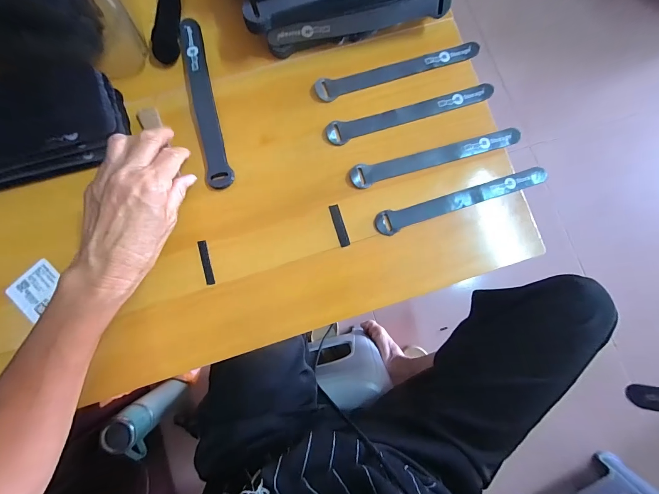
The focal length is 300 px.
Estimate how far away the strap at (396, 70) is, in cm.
34.8
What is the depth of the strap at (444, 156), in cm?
34.1
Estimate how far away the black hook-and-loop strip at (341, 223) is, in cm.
33.0
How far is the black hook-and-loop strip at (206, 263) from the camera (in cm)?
32.1
